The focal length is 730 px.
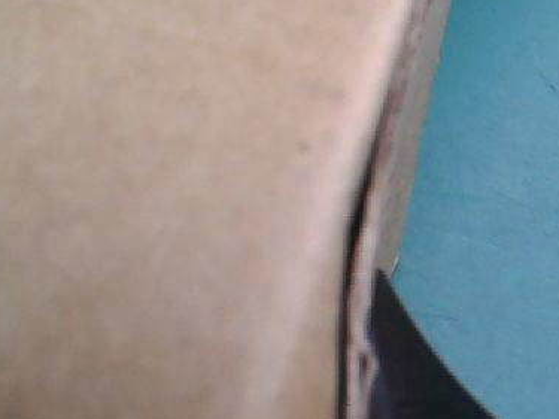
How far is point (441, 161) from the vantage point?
0.863 feet

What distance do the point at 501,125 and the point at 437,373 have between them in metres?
0.192

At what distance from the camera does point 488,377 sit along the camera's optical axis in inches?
9.38

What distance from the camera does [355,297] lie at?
10.8 cm

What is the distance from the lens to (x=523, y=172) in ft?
0.847

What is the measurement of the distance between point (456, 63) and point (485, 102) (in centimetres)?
1.9

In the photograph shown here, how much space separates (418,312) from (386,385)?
0.165m

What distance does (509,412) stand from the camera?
23.5cm

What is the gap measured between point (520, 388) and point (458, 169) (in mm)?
75

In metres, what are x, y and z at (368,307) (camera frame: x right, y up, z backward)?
(0.013, -0.014, -0.105)

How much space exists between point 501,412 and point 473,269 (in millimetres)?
45

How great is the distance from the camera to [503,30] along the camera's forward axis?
0.277 m

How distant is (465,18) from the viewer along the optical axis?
0.281m

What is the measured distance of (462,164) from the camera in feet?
0.859

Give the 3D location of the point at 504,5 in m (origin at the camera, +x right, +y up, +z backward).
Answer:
(0.089, 0.080, -0.281)

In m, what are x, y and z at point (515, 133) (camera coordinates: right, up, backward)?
(0.086, 0.027, -0.263)

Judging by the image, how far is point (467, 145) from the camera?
0.866 feet
